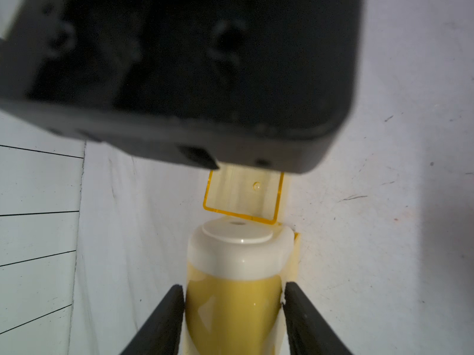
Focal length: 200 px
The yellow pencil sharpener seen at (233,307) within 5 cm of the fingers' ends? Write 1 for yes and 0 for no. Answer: 1
